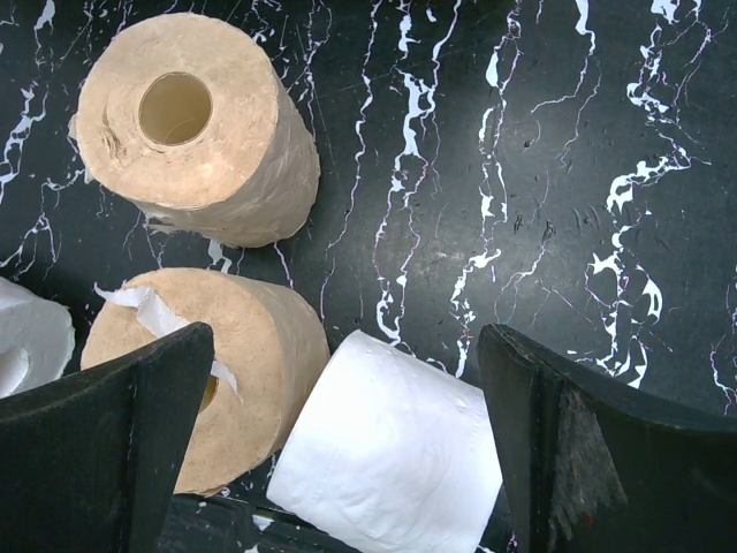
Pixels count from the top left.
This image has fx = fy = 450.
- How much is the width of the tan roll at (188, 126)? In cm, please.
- It measures about 10.5 centimetres.
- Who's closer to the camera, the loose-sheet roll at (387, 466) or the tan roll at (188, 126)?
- The loose-sheet roll is closest.
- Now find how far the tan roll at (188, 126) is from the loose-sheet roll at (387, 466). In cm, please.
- 21.8 centimetres or so.
